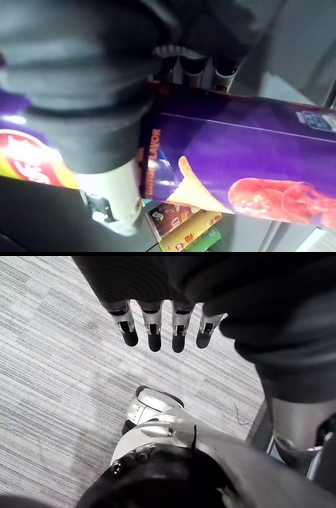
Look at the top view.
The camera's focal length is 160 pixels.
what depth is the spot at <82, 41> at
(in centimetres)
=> 4.0
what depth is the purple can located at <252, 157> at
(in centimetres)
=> 7.9
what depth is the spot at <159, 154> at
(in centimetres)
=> 8.1
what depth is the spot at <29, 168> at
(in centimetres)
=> 8.9
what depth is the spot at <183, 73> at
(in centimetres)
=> 11.5
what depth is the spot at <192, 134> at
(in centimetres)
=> 8.1
